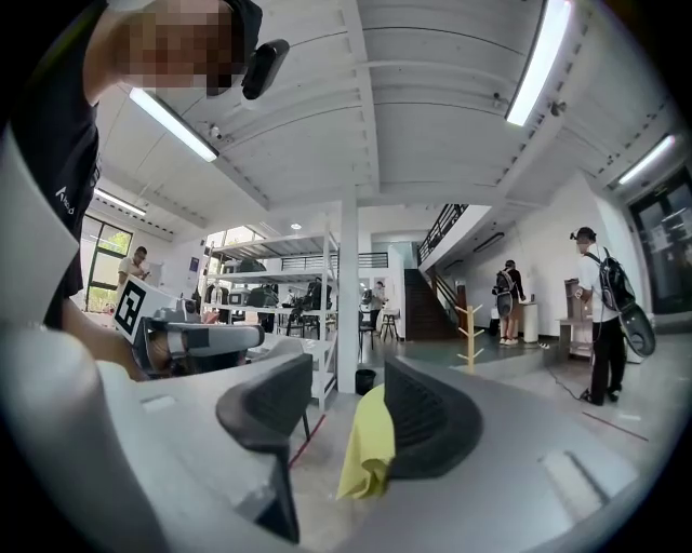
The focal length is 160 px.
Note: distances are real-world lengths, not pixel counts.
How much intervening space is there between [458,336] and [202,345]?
5.065 m

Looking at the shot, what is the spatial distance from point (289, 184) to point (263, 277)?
5.240 ft

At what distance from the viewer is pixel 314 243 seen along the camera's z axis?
2.094m

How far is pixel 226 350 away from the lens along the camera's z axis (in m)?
0.134

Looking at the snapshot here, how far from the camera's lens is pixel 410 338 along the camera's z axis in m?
3.784

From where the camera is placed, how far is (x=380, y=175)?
2.233 m

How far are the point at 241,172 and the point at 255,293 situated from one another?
187.7 centimetres

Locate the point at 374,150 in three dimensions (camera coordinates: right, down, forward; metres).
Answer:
(0.319, -1.450, 1.611)

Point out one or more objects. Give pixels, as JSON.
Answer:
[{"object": "cloth", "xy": [368, 443]}]

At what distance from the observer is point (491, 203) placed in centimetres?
212.1

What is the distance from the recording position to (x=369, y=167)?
6.913 feet

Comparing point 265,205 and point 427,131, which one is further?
point 265,205

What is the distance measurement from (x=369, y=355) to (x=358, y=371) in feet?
2.424

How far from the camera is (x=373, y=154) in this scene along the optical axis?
1.677 metres

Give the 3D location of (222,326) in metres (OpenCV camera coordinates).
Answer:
(-0.128, 0.053, 0.140)

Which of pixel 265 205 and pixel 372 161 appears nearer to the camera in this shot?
pixel 372 161

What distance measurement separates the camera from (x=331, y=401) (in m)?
1.640

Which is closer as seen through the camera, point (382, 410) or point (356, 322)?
point (382, 410)
